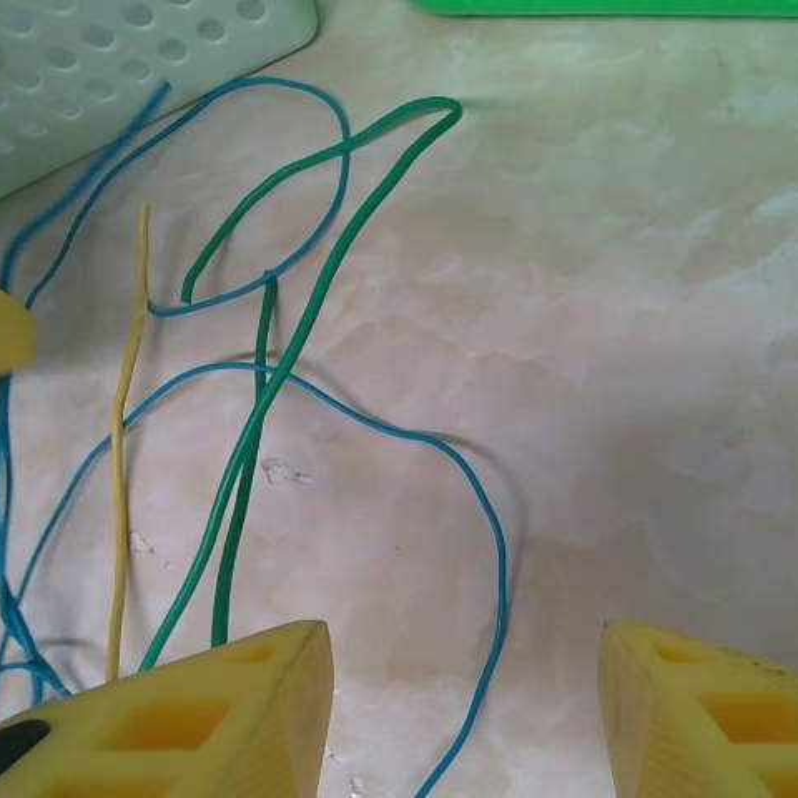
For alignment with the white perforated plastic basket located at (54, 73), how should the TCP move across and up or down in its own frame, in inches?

It's 5.1 inches left and 3.1 inches up.

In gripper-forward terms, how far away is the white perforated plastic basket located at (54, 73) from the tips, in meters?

About 0.161 meters.

